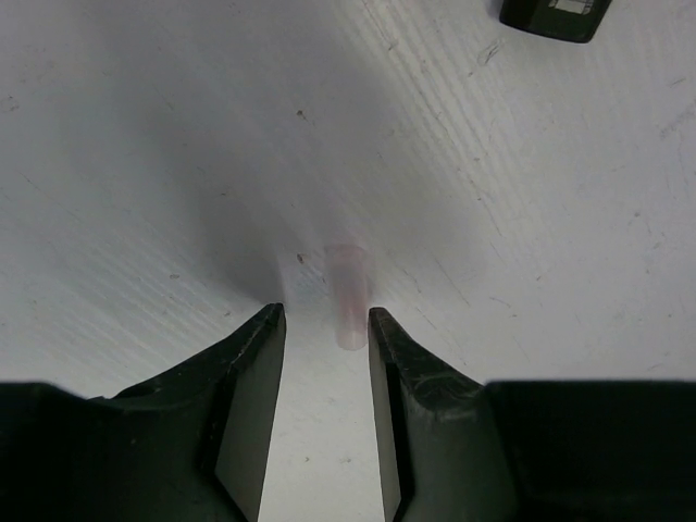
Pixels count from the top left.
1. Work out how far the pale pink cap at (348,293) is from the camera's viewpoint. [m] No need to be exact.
0.15
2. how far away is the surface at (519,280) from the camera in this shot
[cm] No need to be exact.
16
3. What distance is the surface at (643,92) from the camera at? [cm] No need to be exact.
12
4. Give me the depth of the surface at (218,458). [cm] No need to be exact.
7
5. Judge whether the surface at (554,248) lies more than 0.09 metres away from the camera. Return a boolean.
true
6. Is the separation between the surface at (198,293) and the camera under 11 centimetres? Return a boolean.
false
